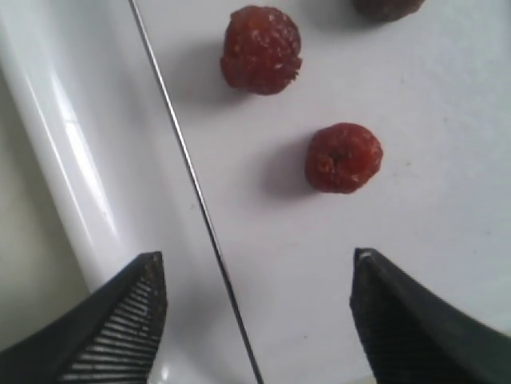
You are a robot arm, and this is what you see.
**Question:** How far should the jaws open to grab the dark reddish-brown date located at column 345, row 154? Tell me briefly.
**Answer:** 25 millimeters

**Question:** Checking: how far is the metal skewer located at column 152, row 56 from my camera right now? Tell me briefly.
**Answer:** The camera is 140 millimeters from the metal skewer located at column 152, row 56.

